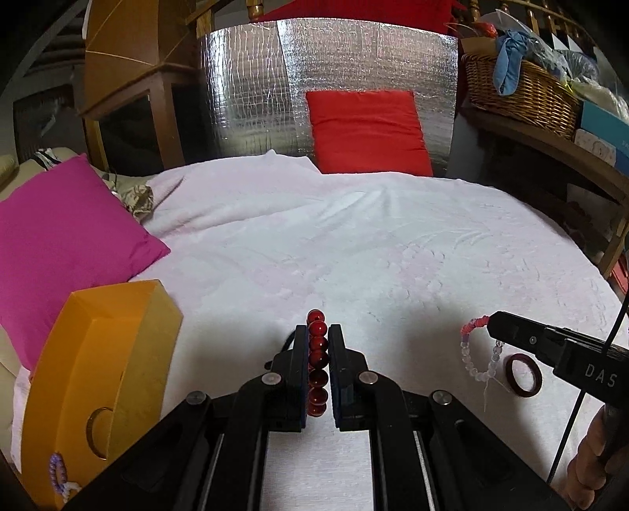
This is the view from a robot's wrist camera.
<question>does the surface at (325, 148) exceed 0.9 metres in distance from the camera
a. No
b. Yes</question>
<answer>a. No</answer>
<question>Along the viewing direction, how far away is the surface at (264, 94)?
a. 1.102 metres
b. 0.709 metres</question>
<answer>b. 0.709 metres</answer>
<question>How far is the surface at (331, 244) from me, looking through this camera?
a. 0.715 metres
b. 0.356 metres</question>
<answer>b. 0.356 metres</answer>
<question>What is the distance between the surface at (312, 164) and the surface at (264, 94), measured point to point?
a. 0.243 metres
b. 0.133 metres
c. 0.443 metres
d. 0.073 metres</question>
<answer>c. 0.443 metres</answer>
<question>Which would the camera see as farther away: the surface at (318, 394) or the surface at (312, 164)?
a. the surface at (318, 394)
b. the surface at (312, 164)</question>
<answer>b. the surface at (312, 164)</answer>
